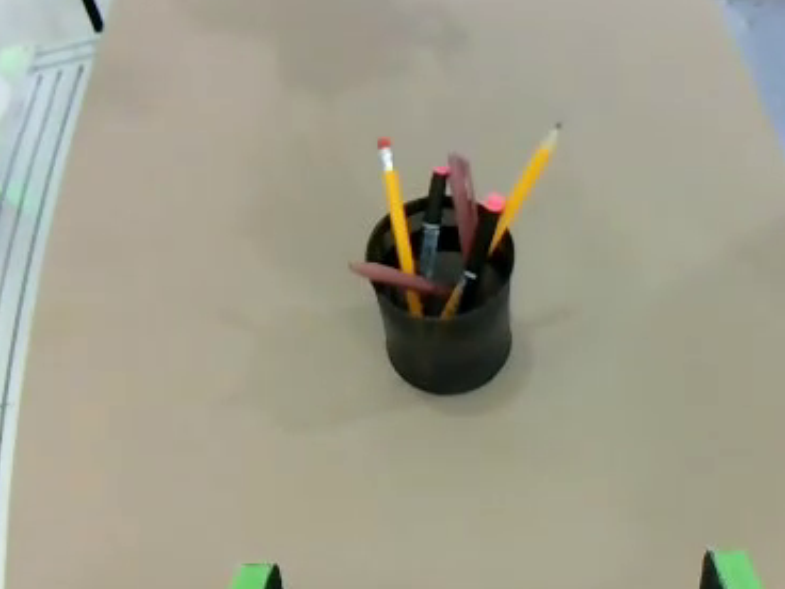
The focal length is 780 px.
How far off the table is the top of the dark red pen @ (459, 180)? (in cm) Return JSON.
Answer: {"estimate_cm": 12.7}
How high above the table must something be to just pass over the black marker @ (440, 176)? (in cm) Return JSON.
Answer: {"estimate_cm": 12.1}
